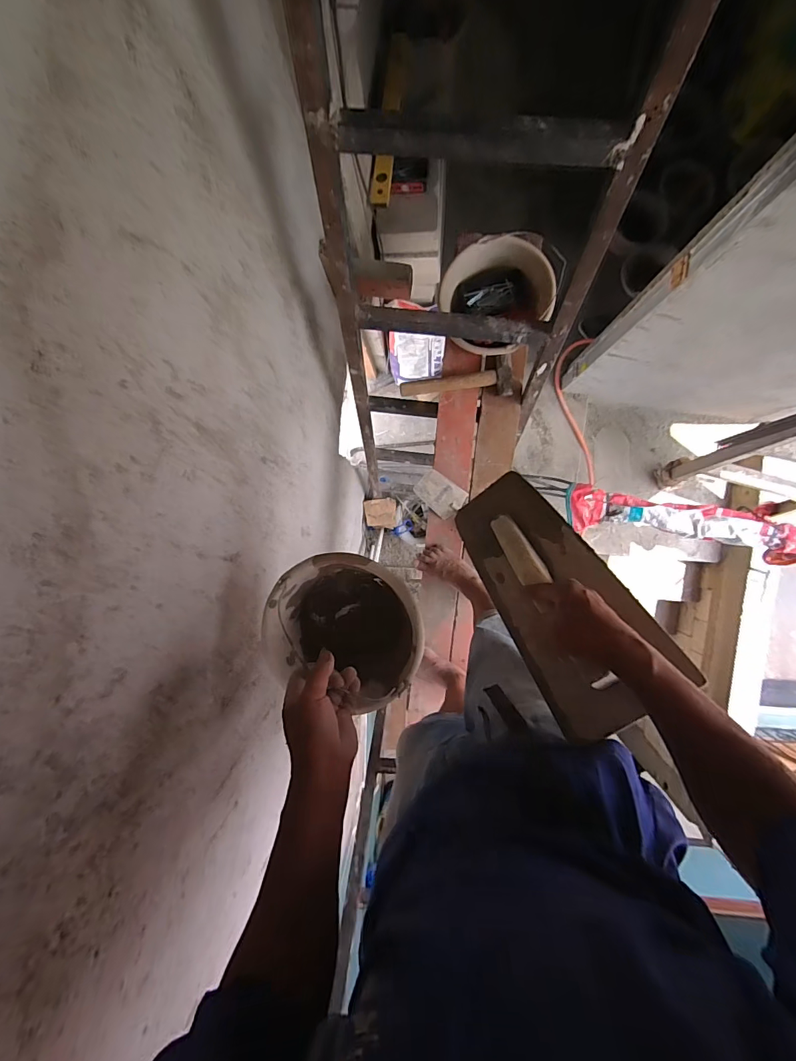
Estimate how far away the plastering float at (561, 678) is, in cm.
58.7
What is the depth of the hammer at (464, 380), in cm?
111.7
